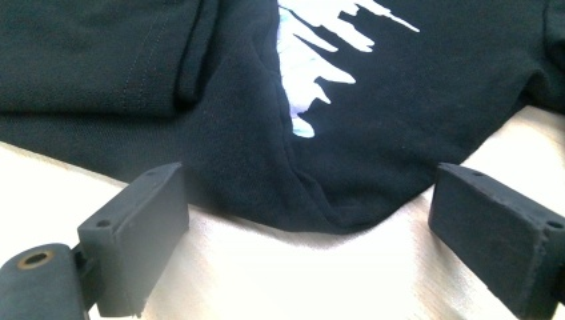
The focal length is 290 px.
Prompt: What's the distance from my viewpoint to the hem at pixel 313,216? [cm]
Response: About 8.5 cm.

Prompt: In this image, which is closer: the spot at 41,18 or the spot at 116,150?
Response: The spot at 116,150.

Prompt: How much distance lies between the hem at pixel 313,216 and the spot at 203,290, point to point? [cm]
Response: About 4.1 cm.

